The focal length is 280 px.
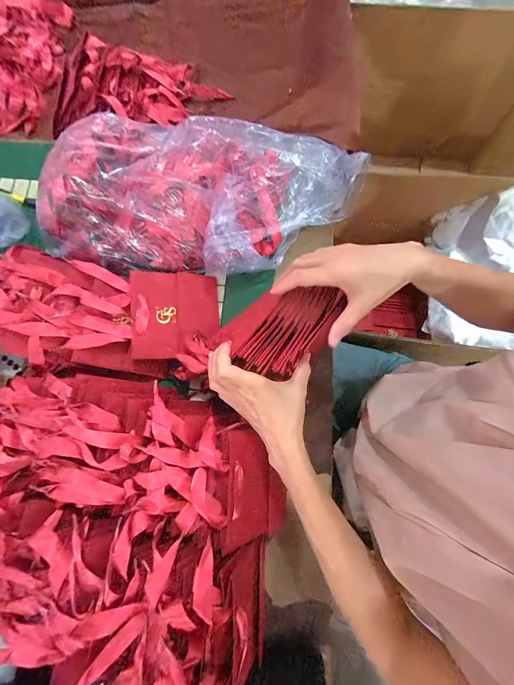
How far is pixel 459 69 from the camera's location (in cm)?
90.1

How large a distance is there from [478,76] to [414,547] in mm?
1378

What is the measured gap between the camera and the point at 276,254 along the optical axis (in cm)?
49.6

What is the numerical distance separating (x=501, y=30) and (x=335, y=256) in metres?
1.04

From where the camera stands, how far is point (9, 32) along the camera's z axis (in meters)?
0.59

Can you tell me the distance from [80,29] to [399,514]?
1.07 meters

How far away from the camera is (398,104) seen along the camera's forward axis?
1053 mm

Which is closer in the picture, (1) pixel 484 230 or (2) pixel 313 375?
(2) pixel 313 375

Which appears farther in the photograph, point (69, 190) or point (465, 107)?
point (465, 107)

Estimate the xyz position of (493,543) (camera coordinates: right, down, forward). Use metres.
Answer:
(0.161, 0.137, 0.191)

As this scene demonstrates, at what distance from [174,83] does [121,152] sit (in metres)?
0.27

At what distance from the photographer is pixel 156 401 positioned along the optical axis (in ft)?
1.16

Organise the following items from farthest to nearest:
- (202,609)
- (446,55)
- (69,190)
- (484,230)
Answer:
(446,55) > (484,230) > (69,190) > (202,609)

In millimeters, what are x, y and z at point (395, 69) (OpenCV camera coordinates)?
(452, -893, 923)

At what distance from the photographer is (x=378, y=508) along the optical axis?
0.969ft

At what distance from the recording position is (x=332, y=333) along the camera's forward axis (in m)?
0.33

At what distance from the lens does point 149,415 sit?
13.78 inches

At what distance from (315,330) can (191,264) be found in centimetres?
24.9

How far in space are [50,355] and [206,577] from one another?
1.169 feet

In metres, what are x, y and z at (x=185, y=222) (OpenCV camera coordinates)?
(-0.107, -0.179, 0.421)

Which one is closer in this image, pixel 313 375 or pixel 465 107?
pixel 313 375

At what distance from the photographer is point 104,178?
1.350ft

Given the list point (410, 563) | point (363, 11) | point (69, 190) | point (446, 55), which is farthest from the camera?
point (446, 55)
